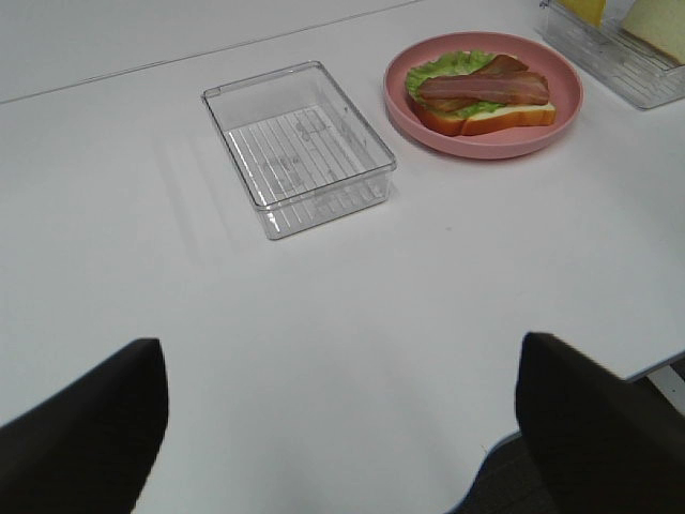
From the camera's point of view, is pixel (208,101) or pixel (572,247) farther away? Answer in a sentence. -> Pixel (208,101) is the more distant one.
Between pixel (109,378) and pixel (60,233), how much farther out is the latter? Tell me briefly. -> By about 39.5 cm.
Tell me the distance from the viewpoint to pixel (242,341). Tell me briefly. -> 41.0 cm or so.
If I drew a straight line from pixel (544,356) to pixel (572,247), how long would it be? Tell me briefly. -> Close to 38.7 cm.
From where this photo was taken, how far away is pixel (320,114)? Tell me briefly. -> Maybe 59.8 cm.
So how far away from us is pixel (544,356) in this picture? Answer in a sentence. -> Pixel (544,356) sits about 10.7 cm away.
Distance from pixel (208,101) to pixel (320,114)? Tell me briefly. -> 12.4 cm or so.
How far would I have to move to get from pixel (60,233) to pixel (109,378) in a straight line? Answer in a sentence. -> It comes to 45.1 cm.
